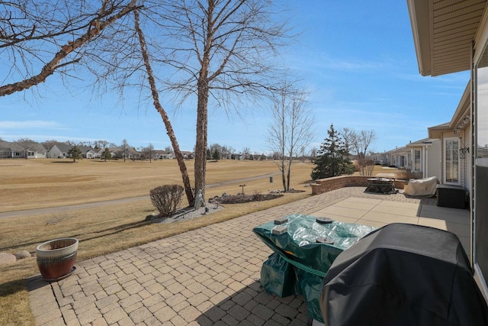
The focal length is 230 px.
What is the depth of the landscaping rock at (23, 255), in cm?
509.0
